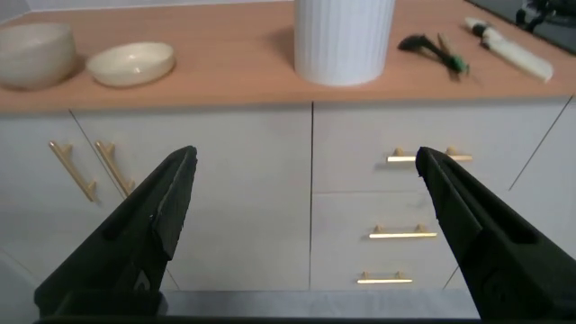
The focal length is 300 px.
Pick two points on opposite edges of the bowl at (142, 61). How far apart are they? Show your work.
Real size ≈ 12.0 cm
Edges: (91, 73), (173, 55)
Size in pixels = √((173 - 91)² + (73 - 55)²) = 84 px
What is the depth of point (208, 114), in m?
0.46
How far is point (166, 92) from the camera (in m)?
0.43
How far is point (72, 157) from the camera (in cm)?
53.5
